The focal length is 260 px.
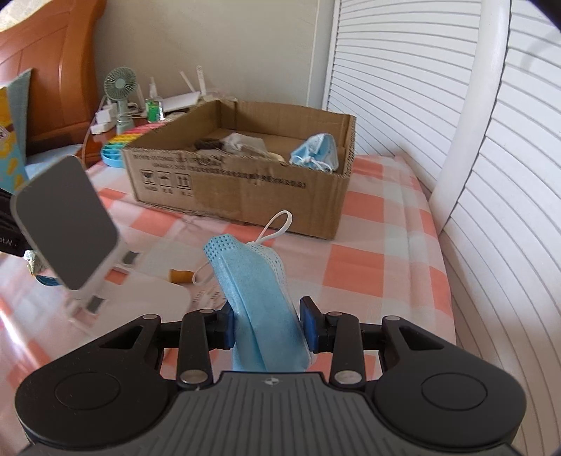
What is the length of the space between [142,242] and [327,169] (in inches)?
9.06

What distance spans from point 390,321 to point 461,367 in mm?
37

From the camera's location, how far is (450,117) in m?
0.302

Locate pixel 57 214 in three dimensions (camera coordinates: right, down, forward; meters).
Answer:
(-0.135, -0.016, 0.125)

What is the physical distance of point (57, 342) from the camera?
15.7 cm

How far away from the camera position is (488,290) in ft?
0.737

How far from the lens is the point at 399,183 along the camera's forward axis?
0.365 metres

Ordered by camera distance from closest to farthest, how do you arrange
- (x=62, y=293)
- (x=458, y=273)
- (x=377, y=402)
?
(x=377, y=402) → (x=62, y=293) → (x=458, y=273)

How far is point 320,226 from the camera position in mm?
250

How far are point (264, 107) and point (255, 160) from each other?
9.99 inches

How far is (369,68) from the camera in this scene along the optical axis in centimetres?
53.3

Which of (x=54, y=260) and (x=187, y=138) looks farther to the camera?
(x=187, y=138)

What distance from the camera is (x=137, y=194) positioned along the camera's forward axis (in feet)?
0.958

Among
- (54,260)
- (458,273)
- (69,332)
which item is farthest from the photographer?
(458,273)

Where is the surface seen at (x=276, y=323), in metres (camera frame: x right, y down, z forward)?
(0.003, 0.038, 0.116)

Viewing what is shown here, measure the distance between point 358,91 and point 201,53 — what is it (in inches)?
22.69

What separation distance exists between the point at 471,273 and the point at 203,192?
1.100ft

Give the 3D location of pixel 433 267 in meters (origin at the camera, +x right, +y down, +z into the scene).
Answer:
(0.170, 0.029, 0.235)

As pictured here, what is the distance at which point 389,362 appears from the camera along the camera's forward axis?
70 millimetres

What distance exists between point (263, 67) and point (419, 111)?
66.8 centimetres

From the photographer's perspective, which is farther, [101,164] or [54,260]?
[101,164]

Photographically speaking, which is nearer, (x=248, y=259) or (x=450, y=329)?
(x=248, y=259)

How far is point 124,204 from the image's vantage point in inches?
11.82
